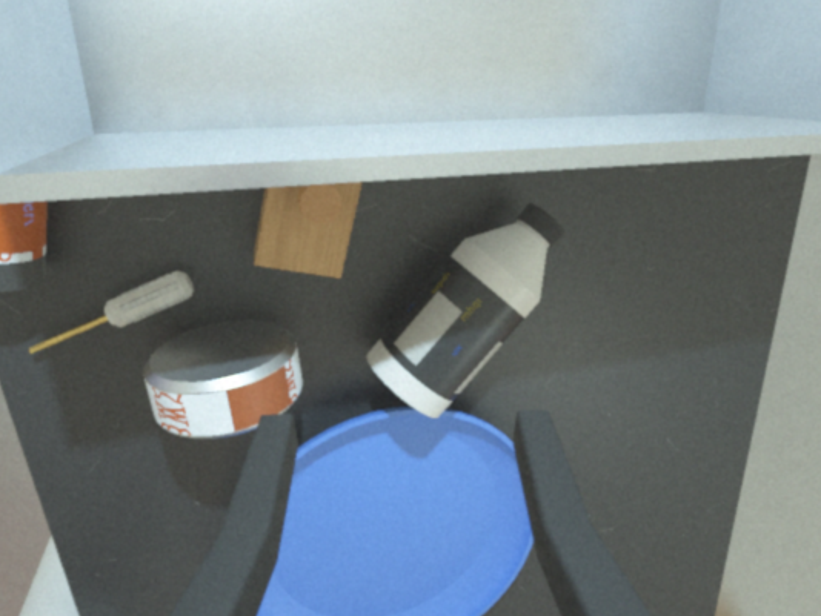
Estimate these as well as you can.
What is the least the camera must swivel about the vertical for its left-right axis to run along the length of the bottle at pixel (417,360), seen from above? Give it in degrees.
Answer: 48
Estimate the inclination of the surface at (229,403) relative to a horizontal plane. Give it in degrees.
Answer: 4
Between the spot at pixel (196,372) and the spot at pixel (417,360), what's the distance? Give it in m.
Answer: 0.13
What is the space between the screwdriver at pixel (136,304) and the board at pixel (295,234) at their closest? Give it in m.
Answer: 0.04
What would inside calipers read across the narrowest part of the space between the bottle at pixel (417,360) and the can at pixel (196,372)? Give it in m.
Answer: 0.04
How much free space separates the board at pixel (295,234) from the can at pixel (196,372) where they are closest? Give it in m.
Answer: 0.03
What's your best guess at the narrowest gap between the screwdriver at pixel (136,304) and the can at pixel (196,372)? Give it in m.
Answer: 0.02
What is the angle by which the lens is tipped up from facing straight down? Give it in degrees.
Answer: 27
